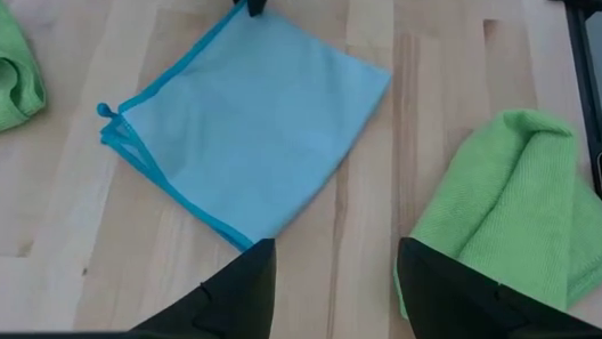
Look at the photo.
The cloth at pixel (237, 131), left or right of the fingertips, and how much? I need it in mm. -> left 70 mm
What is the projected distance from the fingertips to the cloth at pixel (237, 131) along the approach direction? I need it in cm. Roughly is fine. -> 23 cm
